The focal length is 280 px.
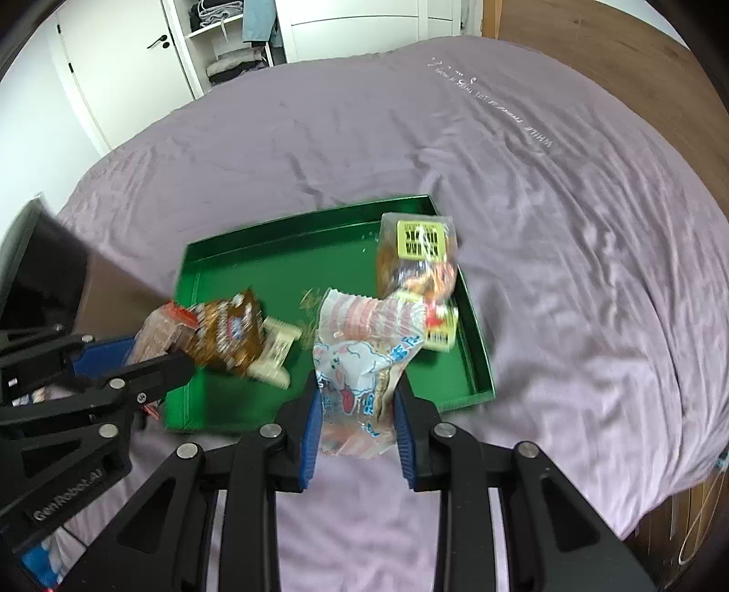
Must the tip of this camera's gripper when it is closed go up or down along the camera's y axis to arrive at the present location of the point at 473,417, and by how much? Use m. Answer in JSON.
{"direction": "down", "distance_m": 0.057}

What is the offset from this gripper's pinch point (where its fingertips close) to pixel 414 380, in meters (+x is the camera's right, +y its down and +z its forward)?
(0.050, 0.028, 0.105)

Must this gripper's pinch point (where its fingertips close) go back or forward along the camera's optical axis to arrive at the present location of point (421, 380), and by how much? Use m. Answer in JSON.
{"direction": "forward", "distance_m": 0.104}

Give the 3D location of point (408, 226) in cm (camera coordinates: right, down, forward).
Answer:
(4.4, -6.7, 22.8)

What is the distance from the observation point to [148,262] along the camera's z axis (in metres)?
0.321

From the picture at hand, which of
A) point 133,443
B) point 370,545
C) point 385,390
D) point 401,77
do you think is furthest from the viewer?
point 401,77

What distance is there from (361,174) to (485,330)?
24.6cm

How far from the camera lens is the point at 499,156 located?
34.0 centimetres

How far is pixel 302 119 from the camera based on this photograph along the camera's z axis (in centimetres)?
43.7

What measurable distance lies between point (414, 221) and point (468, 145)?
0.785 ft

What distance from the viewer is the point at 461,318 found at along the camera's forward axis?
0.810ft

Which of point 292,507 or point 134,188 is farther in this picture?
point 134,188

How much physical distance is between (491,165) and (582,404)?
0.324 m

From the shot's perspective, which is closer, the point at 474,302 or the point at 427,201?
the point at 474,302

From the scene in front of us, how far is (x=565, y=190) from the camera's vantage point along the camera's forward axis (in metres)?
0.295

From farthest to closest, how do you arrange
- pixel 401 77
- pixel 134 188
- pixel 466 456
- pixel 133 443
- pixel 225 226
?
pixel 401 77
pixel 134 188
pixel 225 226
pixel 133 443
pixel 466 456

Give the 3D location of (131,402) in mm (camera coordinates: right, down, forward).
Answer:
(-85, 37, 76)

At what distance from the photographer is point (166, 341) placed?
0.119m

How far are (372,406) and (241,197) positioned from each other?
14.03 inches

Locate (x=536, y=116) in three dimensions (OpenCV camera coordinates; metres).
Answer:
(0.338, -0.353, 0.354)

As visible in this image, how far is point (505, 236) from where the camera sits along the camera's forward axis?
0.280 m

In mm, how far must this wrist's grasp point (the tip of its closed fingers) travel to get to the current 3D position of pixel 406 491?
127

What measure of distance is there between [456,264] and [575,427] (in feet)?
0.625

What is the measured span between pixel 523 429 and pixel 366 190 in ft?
1.013

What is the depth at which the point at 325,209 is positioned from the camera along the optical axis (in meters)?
0.293

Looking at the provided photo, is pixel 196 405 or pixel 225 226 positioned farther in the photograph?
pixel 225 226

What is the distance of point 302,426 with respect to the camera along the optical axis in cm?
8.2
